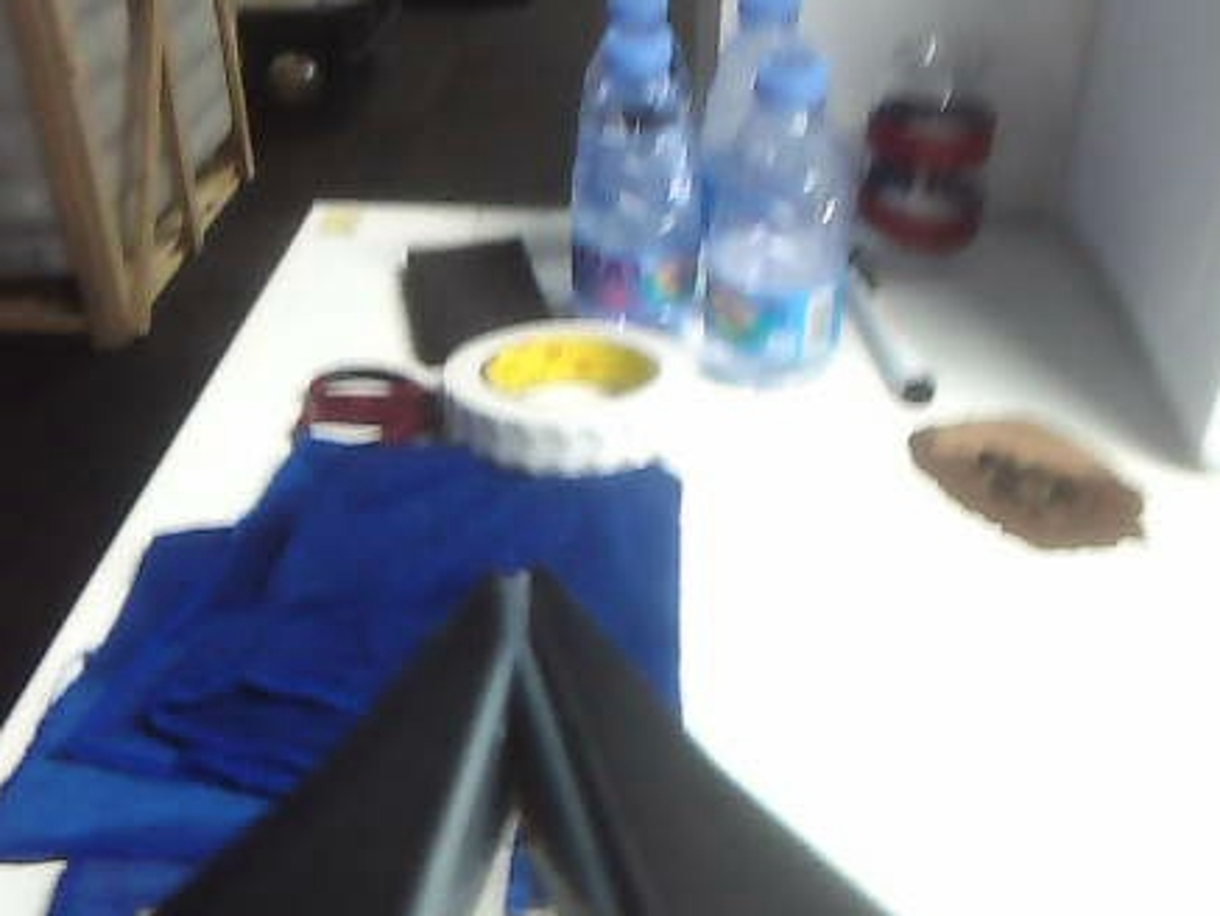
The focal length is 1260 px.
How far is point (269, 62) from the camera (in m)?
2.509
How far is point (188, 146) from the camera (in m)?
2.071
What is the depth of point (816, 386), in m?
0.624
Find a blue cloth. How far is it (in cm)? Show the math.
Location: (355, 638)
Opposite edges: (15, 769), (678, 496)
Size in the image = √((678 - 15)² + (769 - 496)²) = 717 px
True size ≈ 26.6 cm
Depth = focal length × true size / size in the image = 1260 × 26.6 / 717 = 46.7 cm
